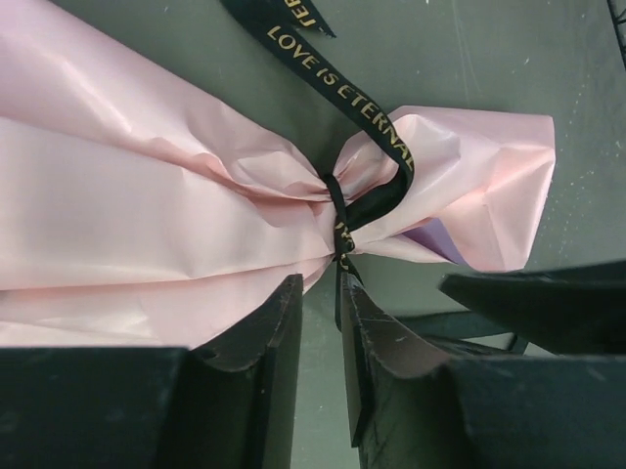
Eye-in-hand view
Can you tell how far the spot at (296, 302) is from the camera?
11.6 cm
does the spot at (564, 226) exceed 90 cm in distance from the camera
No
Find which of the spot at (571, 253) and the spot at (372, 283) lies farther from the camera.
The spot at (571, 253)
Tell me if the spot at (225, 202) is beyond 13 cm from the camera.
Yes
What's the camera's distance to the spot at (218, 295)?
18.2 cm
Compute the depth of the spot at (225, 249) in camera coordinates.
17.5 cm
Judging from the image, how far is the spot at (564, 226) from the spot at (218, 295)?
35.1 cm
